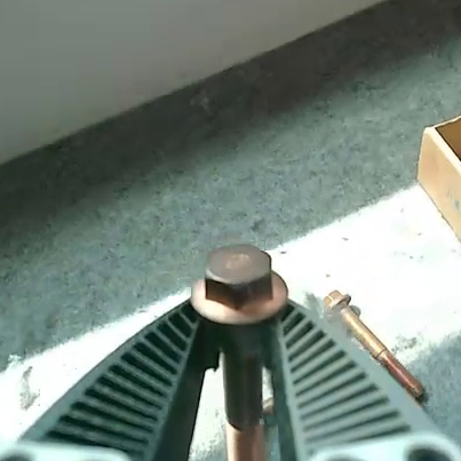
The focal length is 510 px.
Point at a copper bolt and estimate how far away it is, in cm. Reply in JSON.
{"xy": [336, 302], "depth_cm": 32.6}
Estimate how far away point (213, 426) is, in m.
0.296
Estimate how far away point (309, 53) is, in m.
0.478
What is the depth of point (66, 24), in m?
0.395
